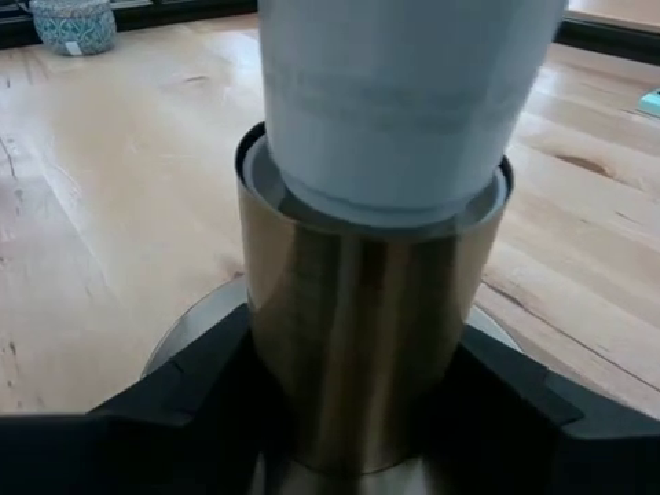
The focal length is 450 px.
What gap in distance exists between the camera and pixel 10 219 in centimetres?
18.0

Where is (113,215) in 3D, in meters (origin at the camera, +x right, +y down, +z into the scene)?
(-0.094, -0.014, 0.186)

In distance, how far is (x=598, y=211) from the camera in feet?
0.664

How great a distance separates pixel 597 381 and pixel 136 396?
0.418ft

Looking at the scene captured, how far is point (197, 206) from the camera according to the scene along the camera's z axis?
0.633ft

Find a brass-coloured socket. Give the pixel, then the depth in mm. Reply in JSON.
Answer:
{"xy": [373, 330], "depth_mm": 63}

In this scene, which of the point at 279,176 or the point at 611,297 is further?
the point at 611,297

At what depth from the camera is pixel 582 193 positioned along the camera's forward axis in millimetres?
215

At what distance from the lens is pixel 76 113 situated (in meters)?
0.267

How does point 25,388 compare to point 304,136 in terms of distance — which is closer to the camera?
point 304,136

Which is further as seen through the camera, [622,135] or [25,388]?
[622,135]

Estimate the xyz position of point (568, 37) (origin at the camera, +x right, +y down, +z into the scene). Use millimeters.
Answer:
(226, -200, 431)

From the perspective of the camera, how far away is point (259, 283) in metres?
0.068

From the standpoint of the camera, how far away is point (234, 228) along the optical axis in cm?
18.2

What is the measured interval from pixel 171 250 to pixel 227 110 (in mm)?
138

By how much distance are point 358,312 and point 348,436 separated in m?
0.031

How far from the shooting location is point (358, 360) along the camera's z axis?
0.067 metres

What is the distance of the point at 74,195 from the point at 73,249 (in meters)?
0.041
